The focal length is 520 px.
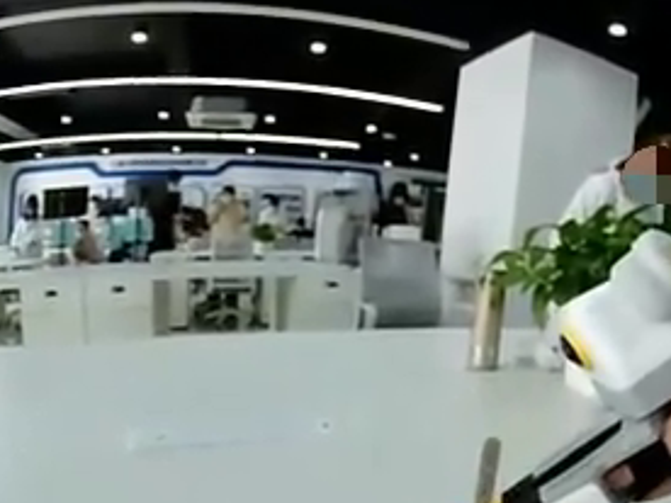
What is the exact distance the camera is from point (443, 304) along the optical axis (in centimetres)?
292.4

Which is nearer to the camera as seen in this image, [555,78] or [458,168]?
[555,78]

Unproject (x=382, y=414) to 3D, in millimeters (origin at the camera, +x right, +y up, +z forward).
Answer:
(58, -210, 636)

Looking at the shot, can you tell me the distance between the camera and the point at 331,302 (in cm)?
282.3

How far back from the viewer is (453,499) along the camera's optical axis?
41.1 cm

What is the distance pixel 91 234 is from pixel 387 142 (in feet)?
10.952

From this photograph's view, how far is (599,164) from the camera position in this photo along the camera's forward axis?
3091 mm

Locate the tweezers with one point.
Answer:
(487, 470)

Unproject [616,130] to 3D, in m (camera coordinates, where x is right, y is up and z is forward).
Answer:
(1.842, 0.928, 3.091)

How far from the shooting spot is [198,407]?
0.649 meters

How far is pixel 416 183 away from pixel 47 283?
3.826 metres

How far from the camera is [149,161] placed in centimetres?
556.0

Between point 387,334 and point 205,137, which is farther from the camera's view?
point 205,137

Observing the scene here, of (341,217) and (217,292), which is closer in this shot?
(341,217)

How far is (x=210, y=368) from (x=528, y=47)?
9.773 ft

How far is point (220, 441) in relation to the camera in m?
0.541

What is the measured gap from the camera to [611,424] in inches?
9.08

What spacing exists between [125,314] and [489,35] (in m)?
2.985
